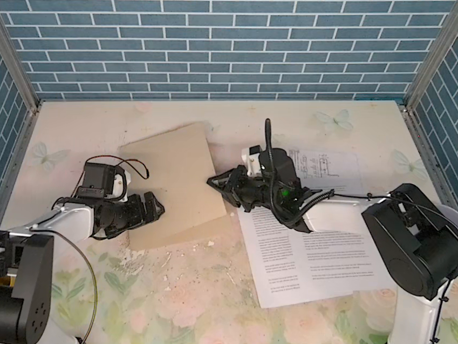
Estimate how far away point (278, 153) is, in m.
0.79
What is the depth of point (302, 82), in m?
1.23
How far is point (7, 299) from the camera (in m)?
0.46
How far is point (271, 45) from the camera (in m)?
1.12
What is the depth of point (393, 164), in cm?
110.0
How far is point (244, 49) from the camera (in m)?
1.14
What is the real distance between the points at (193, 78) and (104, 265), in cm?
59.7
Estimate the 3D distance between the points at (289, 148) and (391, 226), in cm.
60.8
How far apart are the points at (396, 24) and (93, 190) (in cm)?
89.2
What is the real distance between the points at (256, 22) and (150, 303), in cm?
74.1
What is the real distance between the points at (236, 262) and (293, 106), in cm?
54.6
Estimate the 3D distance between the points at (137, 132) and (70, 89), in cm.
27.9
